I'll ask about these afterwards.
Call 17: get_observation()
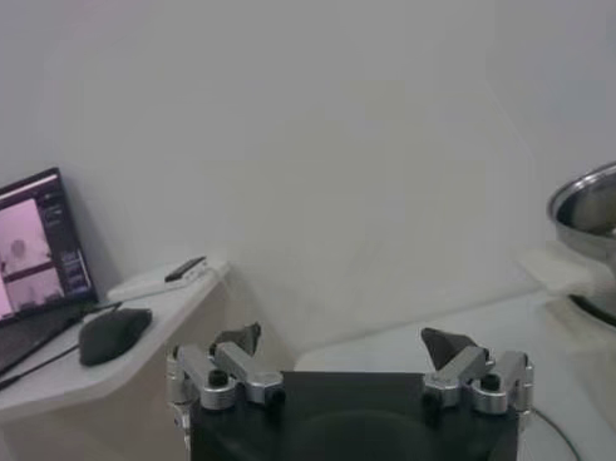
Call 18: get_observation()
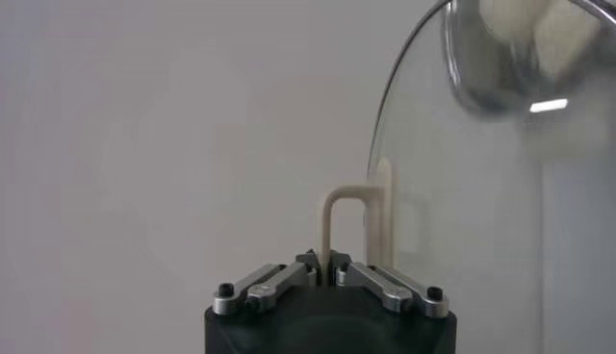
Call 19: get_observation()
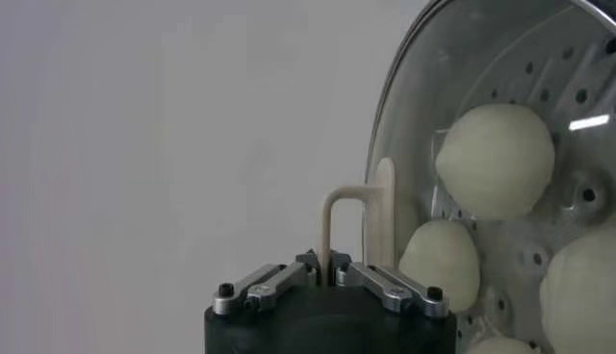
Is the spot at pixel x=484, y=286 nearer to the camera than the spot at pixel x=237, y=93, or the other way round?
The nearer one is the spot at pixel x=484, y=286.
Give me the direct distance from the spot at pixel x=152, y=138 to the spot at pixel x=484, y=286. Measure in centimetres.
Roughly 47.3 cm in a straight line.
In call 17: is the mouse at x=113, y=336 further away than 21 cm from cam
Yes
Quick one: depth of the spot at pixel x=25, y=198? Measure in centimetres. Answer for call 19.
Close to 47.1 cm.
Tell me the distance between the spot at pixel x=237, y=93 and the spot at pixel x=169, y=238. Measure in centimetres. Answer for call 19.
The distance is about 24.6 cm.
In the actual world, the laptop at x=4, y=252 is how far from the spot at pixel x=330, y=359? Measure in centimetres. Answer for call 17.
Looks like 62.4 cm.
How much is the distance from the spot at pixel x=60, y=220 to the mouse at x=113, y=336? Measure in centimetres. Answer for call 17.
Estimated: 37.4 cm.
